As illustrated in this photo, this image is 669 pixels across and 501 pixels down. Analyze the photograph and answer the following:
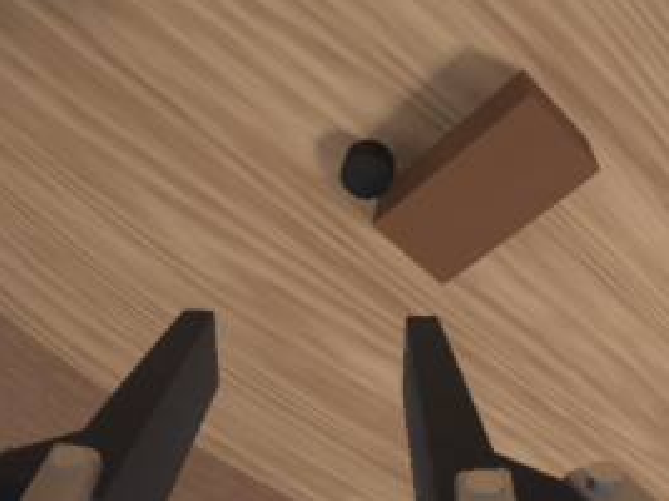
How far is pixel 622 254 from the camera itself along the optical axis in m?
0.251

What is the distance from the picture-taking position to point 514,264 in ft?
0.868

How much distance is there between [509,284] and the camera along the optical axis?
0.272 meters

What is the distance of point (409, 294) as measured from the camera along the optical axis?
0.287 m

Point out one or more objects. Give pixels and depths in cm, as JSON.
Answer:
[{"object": "block", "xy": [484, 179], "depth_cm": 21.1}, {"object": "cap", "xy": [367, 169], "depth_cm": 23.2}]

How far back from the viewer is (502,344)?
29.8cm

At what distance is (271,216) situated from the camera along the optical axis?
272 mm

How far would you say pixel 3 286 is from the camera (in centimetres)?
35.1

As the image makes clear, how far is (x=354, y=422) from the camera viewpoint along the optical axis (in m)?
0.361

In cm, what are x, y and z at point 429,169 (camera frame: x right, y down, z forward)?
(3.7, -3.1, 22.1)
